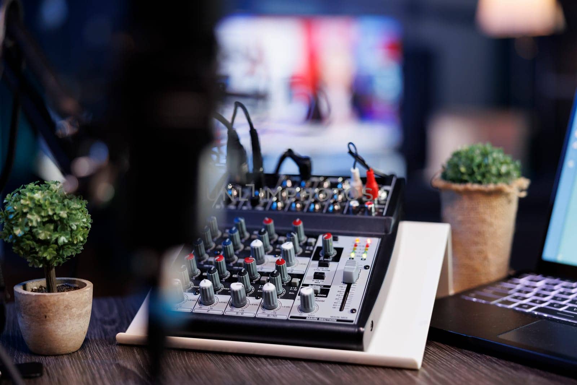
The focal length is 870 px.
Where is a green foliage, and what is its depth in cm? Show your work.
Pixel: (480, 166)
Edges: (443, 166), (520, 166)
Apparent span = 520 - 443 = 77 px
True span ≈ 7.8 cm
Depth = focal length * true span / apparent span = 870 * 7.8 / 77 = 88.1 cm
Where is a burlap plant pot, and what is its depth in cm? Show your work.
Pixel: (479, 229)
Edges: (476, 285), (483, 185)
Apparent span = sqrt((483 - 476)^2 + (285 - 185)^2) = 100 px
True span ≈ 10.2 cm
Depth = focal length * true span / apparent span = 870 * 10.2 / 100 = 88.7 cm
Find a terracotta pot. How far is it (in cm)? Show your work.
Pixel: (53, 316)
Edges: (18, 322), (91, 310)
Apparent span = sqrt((91 - 18)^2 + (322 - 310)^2) = 74 px
True span ≈ 6.2 cm
Depth = focal length * true span / apparent span = 870 * 6.2 / 74 = 72.9 cm
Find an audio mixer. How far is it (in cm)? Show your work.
Pixel: (290, 263)
Edges: (172, 305), (399, 220)
Apparent span = sqrt((399 - 172)^2 + (305 - 220)^2) = 242 px
True span ≈ 21.6 cm
Depth = focal length * true span / apparent span = 870 * 21.6 / 242 = 77.7 cm
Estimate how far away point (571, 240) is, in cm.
82.4
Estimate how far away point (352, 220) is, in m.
0.824
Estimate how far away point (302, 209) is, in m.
0.849
